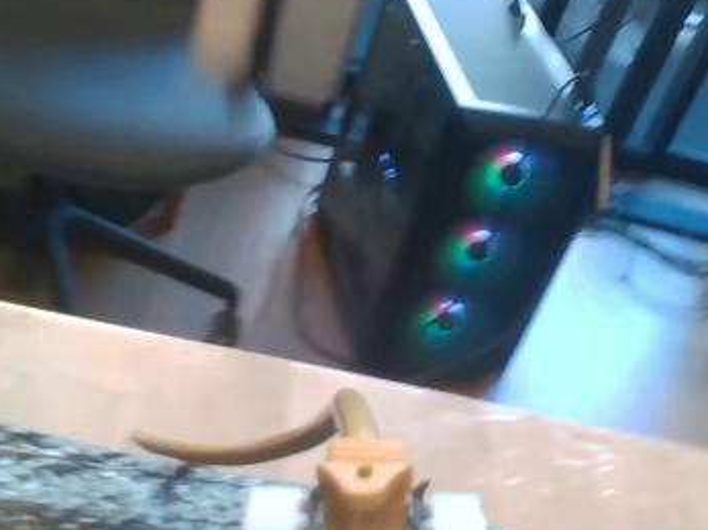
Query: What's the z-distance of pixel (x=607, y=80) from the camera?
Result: About 204 centimetres
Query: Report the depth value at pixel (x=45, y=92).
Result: About 141 centimetres
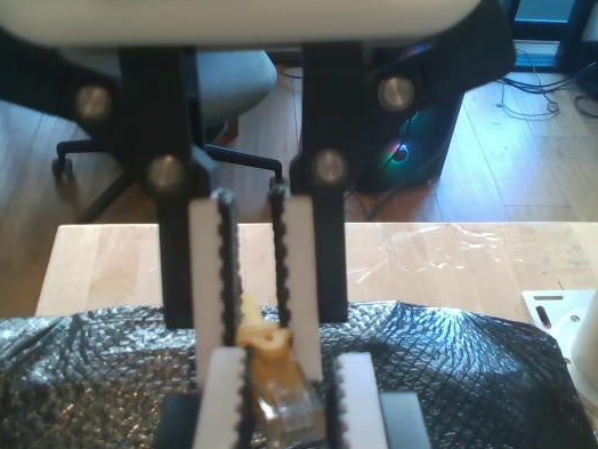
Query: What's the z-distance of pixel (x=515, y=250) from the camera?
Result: About 74 centimetres
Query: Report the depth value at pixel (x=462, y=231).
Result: About 76 centimetres
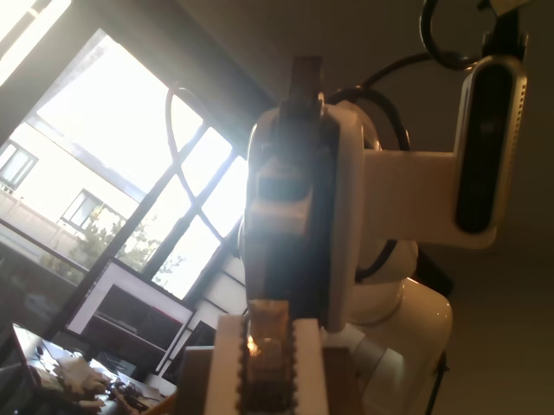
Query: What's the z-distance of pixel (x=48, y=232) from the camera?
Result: About 268 centimetres
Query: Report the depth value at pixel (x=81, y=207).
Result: About 271 centimetres
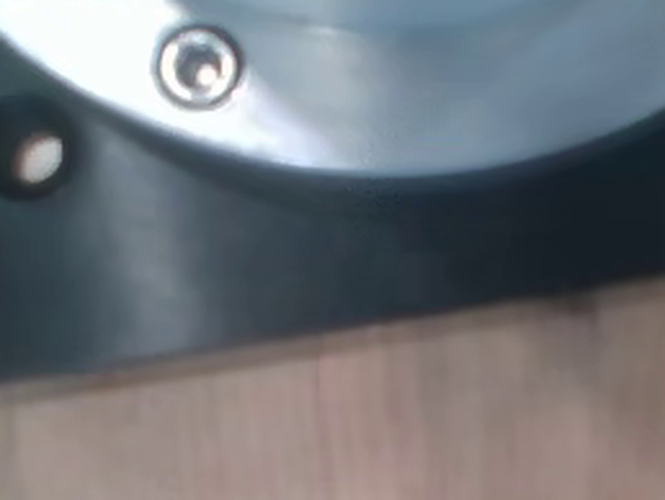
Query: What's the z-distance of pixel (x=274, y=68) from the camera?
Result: About 16 centimetres
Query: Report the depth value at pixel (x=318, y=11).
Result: About 13 centimetres
